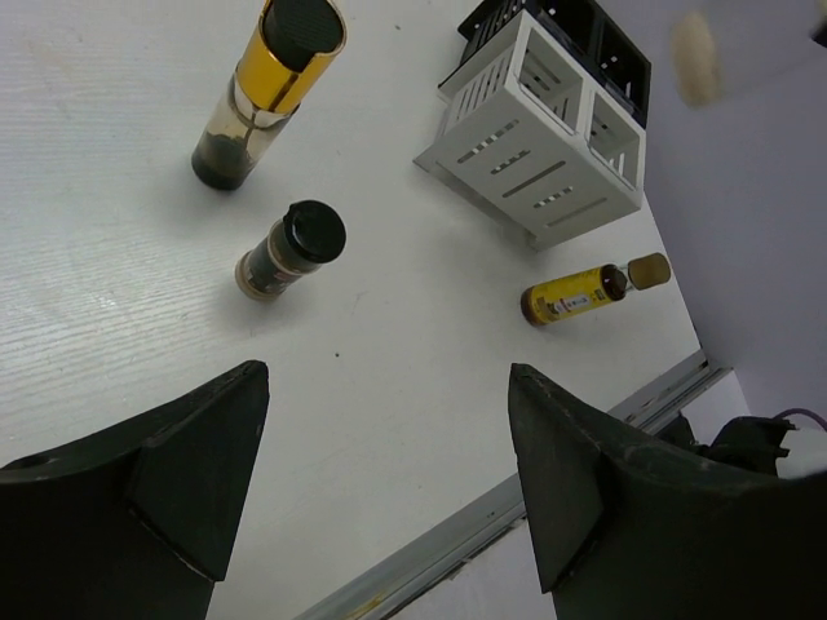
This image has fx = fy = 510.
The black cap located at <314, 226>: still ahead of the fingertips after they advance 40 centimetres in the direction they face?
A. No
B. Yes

A

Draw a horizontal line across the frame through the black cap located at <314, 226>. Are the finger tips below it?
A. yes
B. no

A

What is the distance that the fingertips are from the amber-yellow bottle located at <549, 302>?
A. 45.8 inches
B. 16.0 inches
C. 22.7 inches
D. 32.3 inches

B

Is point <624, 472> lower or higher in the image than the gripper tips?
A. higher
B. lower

B

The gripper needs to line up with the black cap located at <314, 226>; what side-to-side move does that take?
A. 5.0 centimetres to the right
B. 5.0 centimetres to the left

B

